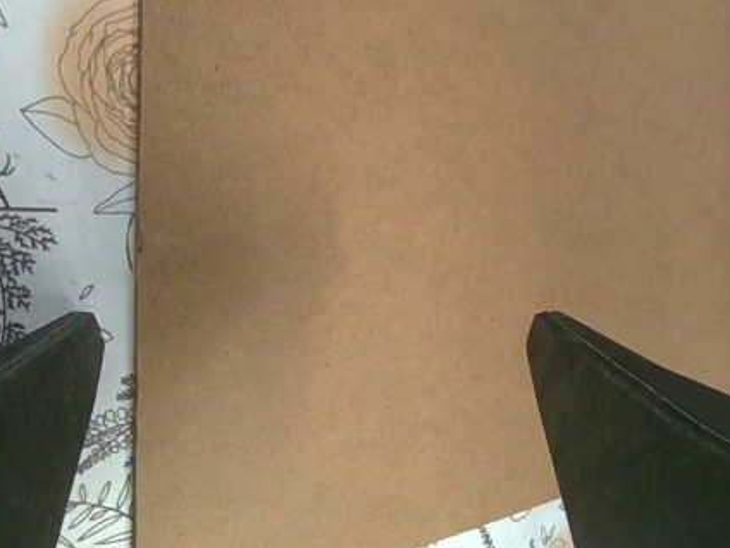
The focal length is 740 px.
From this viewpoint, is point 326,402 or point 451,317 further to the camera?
point 451,317

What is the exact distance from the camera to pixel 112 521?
0.161 metres

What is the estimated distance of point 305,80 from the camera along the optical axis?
0.183 m

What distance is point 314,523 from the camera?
195 mm

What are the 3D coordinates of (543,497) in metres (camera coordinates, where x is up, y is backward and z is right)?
(-0.075, -0.257, 0.060)

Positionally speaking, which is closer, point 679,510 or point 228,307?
point 679,510

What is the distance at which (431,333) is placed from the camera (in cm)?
21.7

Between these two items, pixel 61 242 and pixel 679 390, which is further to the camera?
pixel 61 242

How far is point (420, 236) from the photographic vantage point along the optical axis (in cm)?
21.2

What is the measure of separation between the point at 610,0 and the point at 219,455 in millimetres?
207

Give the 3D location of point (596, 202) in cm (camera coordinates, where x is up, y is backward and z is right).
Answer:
(2.6, -26.7, 8.2)

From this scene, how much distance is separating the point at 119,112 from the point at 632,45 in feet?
0.663

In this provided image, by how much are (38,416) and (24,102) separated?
64 millimetres

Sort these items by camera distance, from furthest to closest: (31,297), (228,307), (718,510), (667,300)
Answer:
(667,300)
(228,307)
(31,297)
(718,510)

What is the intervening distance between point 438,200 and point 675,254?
13.7 cm

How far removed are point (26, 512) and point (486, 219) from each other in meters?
0.157

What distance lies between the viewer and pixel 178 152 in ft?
0.533

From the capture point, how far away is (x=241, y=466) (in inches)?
7.07

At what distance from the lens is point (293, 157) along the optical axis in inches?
7.19

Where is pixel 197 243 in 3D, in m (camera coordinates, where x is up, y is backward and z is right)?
(0.007, -0.168, -0.039)

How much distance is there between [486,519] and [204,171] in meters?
0.144

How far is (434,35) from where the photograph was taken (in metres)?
0.210

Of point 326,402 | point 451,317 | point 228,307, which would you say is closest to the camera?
point 228,307
